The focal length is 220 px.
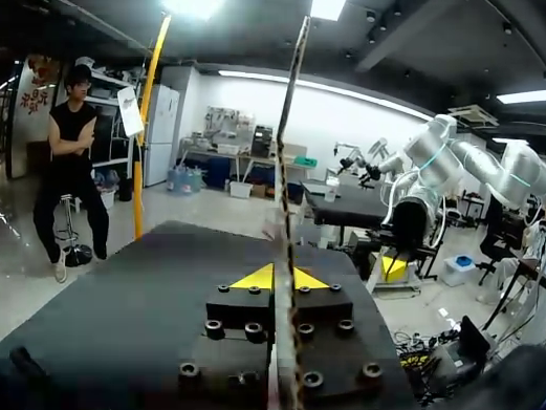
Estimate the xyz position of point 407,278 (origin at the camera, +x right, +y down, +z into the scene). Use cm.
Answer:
(120.8, 70.0, 167.7)

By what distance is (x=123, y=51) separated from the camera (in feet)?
9.348

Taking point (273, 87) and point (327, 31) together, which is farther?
point (273, 87)

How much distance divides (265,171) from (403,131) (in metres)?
3.511

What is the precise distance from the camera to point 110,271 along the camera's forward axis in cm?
40.9

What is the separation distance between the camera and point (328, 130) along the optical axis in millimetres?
4591

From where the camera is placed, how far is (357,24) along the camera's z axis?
7.955ft

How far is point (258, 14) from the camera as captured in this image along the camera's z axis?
8.399ft

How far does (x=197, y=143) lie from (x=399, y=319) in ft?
14.861

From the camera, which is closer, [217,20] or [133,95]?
[133,95]

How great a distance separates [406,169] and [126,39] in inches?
179.34

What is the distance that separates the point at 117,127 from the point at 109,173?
0.827 m

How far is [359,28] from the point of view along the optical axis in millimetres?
2529

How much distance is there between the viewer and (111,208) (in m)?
2.466

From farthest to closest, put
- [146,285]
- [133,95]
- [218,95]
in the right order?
[218,95] → [133,95] → [146,285]

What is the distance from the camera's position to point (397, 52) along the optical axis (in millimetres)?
2894

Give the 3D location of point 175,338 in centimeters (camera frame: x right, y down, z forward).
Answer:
(-16.7, 23.2, 30.4)

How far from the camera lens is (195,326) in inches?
13.56

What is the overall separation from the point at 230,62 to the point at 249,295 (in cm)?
521.8

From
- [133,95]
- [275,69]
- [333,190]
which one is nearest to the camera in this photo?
[133,95]

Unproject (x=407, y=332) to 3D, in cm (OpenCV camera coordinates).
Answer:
(97.2, 98.2, 122.0)

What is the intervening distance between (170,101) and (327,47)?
3290 mm

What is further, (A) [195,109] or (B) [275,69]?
(A) [195,109]
